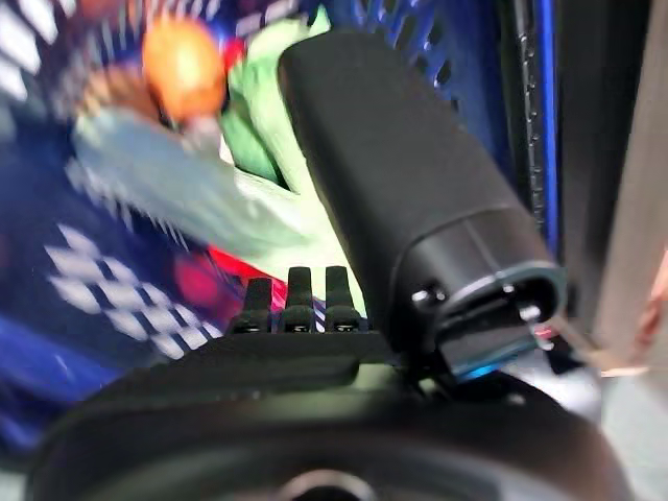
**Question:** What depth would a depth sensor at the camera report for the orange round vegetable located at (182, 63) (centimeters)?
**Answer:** Its depth is about 27.3 cm.

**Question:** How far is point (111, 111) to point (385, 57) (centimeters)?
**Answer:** Around 28.5 cm, point to point.

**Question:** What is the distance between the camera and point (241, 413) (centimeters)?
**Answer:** Maybe 4.7 cm.

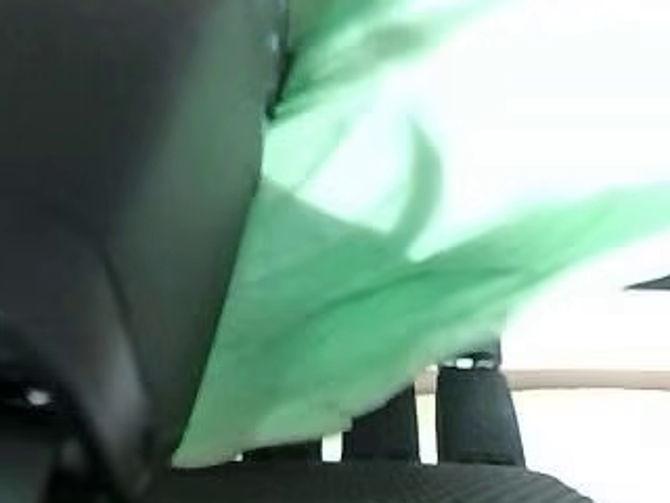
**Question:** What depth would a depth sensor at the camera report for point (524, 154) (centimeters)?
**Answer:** Its depth is about 16.6 cm.

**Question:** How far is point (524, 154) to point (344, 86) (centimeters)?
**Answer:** Around 5.3 cm, point to point.

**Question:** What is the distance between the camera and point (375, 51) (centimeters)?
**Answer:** Maybe 14.6 cm.

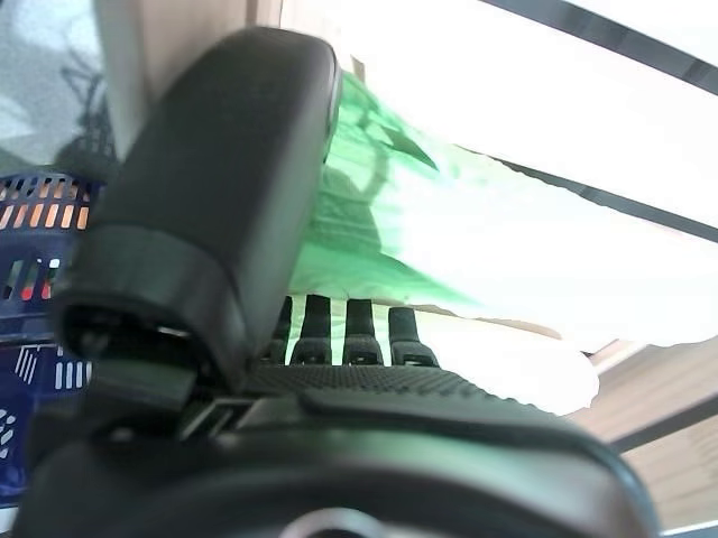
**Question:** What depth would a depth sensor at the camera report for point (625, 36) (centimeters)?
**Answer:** Its depth is about 14.7 cm.

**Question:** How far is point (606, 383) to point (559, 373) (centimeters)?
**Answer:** Around 9.5 cm, point to point.

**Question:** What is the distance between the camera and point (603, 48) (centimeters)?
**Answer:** Maybe 14.9 cm.

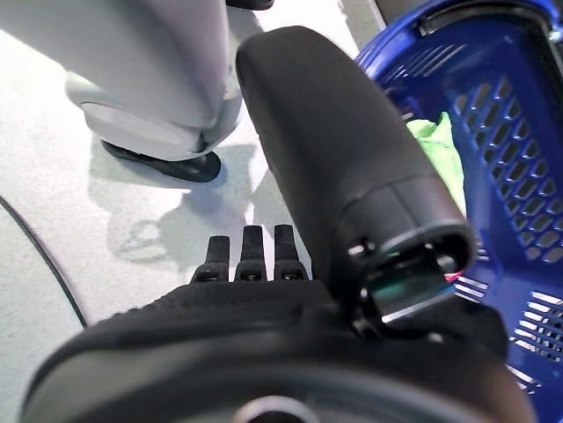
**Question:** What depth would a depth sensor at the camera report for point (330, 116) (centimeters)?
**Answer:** Its depth is about 6.4 cm.

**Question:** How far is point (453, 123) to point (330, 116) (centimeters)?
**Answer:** Around 38.4 cm, point to point.

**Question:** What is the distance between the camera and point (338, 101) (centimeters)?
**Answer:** Maybe 6.6 cm.

